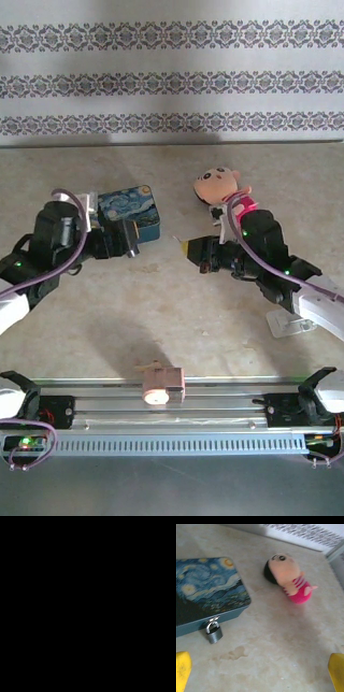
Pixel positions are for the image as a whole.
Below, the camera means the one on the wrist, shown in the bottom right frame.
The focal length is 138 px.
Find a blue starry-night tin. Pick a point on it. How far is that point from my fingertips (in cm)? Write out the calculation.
Where the fingertips would meet: pixel (259, 659), depth ≈ 9.4 cm
Blue starry-night tin: pixel (191, 594), depth ≈ 24.4 cm
Ahead = object depth - fingertip depth = 24.4 - 9.4 = 15.0 cm
Right of the fingertips ≈ -12.0 cm
Down from the fingertips ≈ -6.1 cm
Straight-line distance = √(ahead² + right² + down²) = √(15.0² + (-12.0)² + (-6.1)²) = 20.2 cm
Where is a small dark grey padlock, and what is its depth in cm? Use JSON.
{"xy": [214, 633], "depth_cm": 28.1}
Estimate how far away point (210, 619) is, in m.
0.252
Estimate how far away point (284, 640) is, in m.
0.387
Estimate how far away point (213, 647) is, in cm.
29.5
